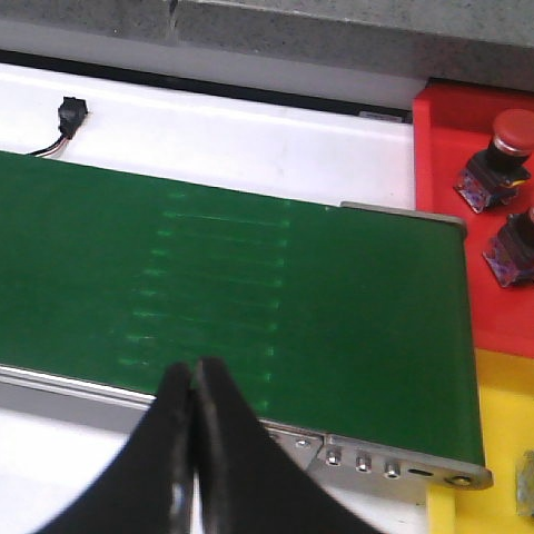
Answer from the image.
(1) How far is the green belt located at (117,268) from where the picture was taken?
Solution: Its depth is about 12.8 in.
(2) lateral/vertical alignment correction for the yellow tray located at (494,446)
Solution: Go 7.1 in right and 6.1 in down.
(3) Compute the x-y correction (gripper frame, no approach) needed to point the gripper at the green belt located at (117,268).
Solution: You'd move 1.8 in left and 2.0 in down.
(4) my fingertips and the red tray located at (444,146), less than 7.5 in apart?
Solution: No
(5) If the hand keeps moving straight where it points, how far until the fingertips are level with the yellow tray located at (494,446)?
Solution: 6.6 in.
